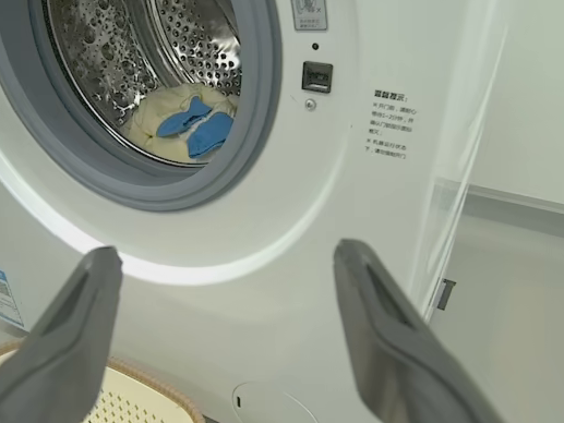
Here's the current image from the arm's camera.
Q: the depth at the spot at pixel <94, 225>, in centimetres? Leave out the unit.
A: 59.0
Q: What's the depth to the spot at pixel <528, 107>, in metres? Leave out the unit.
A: 0.973
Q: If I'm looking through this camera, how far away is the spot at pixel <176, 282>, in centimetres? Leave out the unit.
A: 55.1
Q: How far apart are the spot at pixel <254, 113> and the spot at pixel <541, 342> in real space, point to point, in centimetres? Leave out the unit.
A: 64.3
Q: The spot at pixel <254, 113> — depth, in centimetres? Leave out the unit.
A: 42.4
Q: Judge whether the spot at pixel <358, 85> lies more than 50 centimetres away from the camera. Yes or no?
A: No
